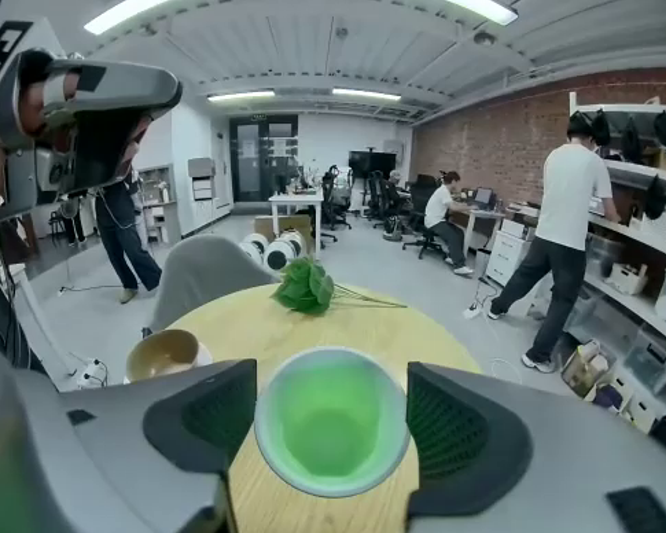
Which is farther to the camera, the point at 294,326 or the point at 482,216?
the point at 482,216

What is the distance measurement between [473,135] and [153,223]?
5.405 meters

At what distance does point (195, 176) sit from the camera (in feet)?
9.255

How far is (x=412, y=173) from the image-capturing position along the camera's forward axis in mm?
4870

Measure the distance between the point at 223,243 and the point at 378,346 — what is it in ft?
2.189

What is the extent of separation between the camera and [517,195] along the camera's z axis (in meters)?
2.090

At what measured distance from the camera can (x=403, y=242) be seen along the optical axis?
3353 millimetres

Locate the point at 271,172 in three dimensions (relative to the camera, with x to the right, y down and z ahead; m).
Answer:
(-1.610, -2.446, 4.999)

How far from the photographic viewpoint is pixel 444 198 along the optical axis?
2.334m

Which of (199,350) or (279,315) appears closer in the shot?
(199,350)

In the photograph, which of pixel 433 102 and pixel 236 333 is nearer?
pixel 236 333

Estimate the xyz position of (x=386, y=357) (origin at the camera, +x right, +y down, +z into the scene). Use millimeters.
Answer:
(90, 154, 330)

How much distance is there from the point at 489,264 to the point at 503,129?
6.339 ft

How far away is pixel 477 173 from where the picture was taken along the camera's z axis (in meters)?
2.757

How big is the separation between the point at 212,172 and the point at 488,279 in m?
4.261

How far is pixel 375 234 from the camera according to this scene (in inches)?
147.56

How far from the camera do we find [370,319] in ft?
1.392

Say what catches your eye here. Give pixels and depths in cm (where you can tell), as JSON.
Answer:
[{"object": "small upright green plastic cup", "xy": [331, 419]}, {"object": "tan ceramic bowl", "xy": [164, 356], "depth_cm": 28.3}]
